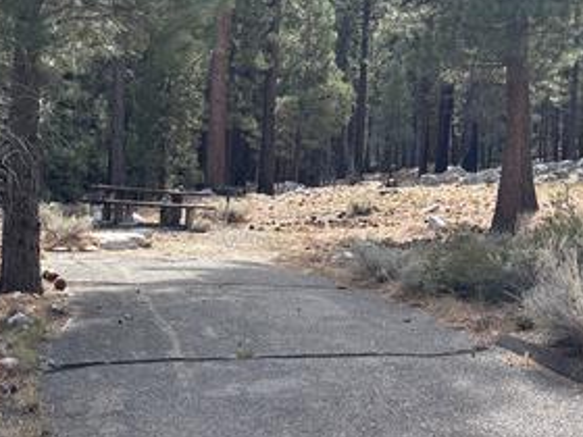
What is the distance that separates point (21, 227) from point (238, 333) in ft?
9.90

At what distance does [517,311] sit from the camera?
27.2 ft

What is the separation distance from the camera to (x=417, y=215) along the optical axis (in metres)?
19.7

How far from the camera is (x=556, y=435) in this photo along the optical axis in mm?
5288

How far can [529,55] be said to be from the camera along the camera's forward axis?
14.6 meters

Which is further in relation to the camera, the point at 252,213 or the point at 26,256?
the point at 252,213

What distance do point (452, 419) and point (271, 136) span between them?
83.2 ft

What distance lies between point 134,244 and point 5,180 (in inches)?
277

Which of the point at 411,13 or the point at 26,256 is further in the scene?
the point at 411,13

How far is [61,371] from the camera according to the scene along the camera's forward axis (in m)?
7.06

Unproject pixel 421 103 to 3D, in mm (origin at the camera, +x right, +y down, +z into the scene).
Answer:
(6786, -6029, 48570)

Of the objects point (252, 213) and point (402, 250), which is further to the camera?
point (252, 213)

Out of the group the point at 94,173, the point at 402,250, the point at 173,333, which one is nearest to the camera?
the point at 173,333

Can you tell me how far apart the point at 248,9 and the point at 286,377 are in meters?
24.3

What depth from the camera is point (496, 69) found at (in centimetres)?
1617

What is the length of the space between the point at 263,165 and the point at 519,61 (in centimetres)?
1625

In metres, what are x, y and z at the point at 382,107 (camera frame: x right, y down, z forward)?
(5.49, -6.75, 56.55)

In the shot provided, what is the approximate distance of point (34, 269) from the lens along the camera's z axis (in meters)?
10.3

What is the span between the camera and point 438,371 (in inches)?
271

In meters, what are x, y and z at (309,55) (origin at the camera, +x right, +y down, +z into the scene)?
(0.69, -6.25, 35.85)

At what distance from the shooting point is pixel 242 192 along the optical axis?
29496 millimetres

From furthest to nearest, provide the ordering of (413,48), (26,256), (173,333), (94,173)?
(94,173) → (413,48) → (26,256) → (173,333)

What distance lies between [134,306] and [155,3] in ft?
10.0
